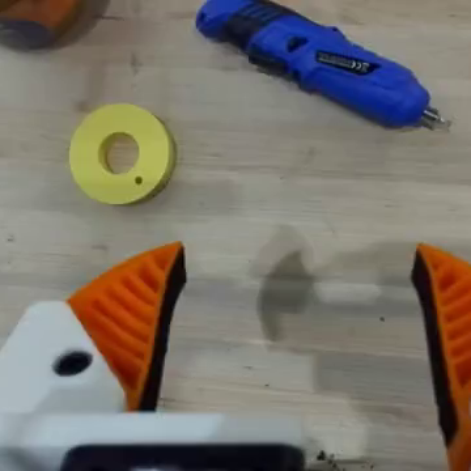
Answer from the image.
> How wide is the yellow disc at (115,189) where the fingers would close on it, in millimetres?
91
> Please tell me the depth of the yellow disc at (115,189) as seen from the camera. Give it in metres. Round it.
0.41
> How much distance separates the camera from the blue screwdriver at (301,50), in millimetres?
379
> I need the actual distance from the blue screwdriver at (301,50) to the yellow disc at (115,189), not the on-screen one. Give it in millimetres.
193
